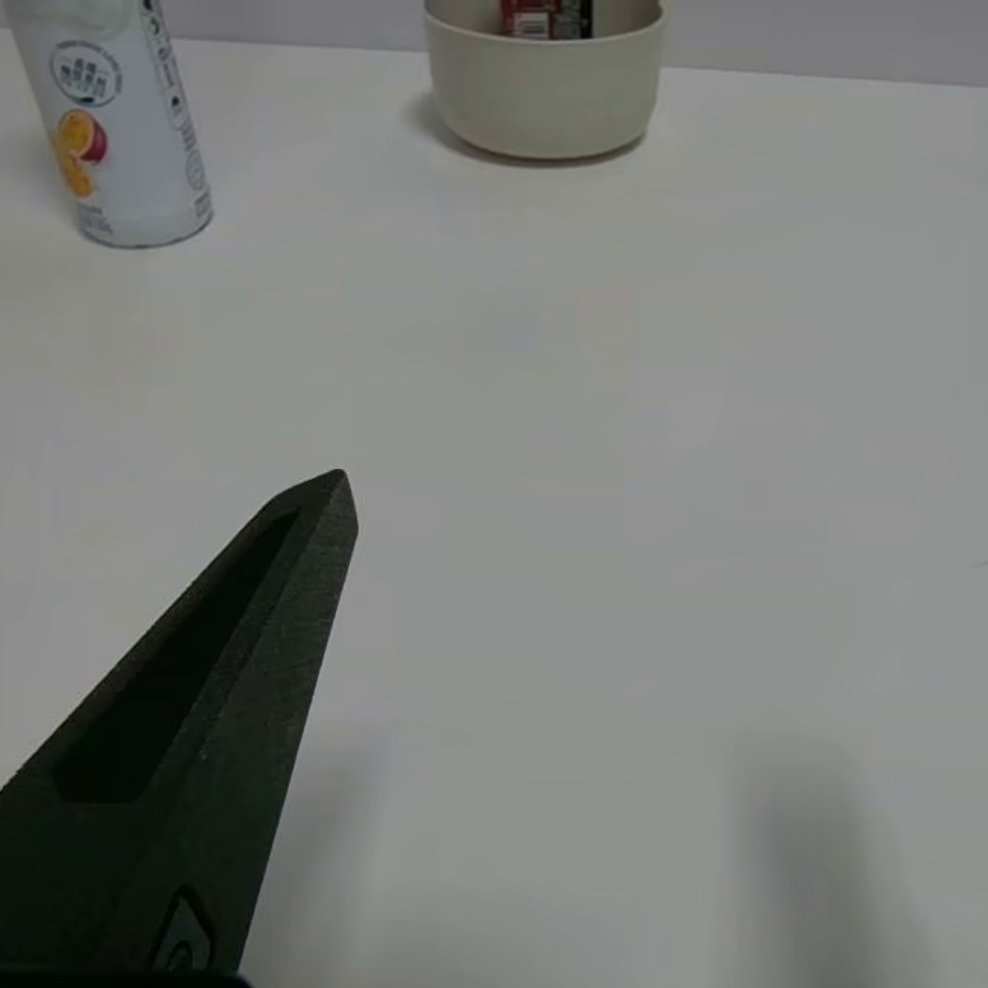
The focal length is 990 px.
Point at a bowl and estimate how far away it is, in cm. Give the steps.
Location: (543, 94)
Edges: (431, 81), (657, 81)
Span in pixels = 657 - 431 = 226 px
True span ≈ 10.4 cm
Depth = focal length · true span / span in pixels = 990 · 10.4 / 226 = 45.6 cm
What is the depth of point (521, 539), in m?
0.273
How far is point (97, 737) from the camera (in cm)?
8.5
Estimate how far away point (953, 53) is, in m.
0.580
